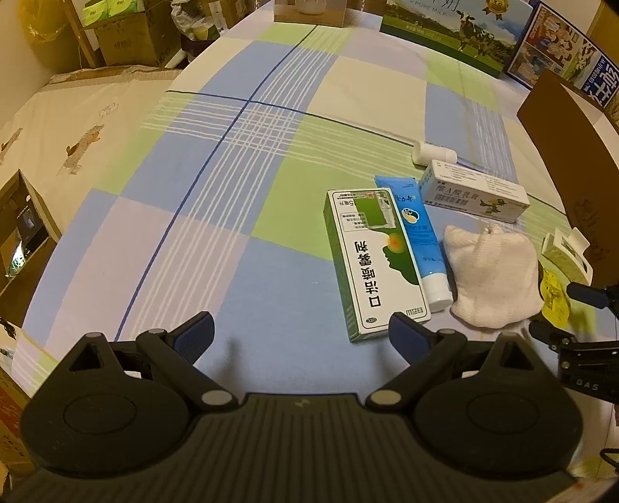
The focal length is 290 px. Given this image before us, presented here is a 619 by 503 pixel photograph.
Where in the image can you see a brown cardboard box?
[569,128]

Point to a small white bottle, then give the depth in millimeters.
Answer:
(433, 153), 267 millimeters

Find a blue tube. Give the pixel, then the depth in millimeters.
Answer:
(420, 240), 224 millimeters

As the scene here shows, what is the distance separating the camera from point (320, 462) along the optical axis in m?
0.04

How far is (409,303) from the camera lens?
18.5 cm

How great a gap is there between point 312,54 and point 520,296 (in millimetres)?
414

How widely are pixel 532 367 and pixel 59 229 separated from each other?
78.7cm

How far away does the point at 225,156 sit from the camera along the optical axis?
0.27 metres

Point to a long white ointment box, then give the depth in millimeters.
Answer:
[474, 192], 236 millimeters

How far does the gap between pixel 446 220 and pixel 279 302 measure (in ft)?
0.58

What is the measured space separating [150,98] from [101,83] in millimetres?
338

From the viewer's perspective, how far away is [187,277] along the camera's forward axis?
214 mm

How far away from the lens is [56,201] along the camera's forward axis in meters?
0.54

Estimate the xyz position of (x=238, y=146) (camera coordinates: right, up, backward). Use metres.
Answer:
(-0.065, 0.100, -0.278)

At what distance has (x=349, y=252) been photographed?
0.654 feet

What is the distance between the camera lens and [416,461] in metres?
0.04

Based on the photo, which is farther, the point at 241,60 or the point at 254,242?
the point at 241,60

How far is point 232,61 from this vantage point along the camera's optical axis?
35.2 centimetres

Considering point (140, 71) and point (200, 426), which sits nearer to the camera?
point (200, 426)

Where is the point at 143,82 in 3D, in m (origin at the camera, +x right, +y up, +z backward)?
(-0.533, 0.543, -0.748)

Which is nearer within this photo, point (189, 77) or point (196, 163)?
point (196, 163)
